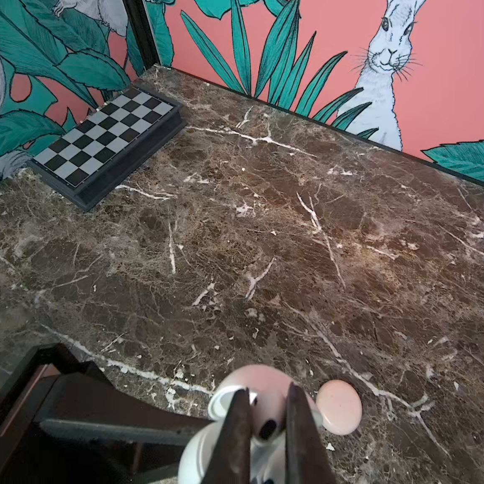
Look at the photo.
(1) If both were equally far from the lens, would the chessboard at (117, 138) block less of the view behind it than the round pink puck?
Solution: no
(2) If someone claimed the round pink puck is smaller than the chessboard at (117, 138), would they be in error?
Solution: no
